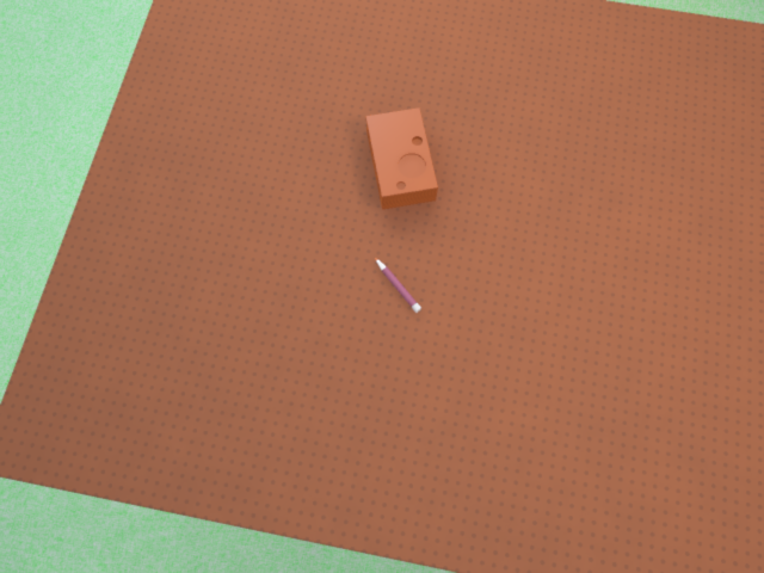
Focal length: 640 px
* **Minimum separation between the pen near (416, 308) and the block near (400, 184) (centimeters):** 7.4 centimeters
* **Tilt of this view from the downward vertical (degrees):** 19 deg
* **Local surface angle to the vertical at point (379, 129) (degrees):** 90 deg
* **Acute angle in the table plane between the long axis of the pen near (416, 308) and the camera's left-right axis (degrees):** 52 deg
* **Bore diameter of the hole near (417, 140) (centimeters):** 1.5 centimeters
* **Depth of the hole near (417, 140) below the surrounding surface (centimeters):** 0.7 centimeters
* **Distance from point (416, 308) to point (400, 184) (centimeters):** 17.1 centimeters
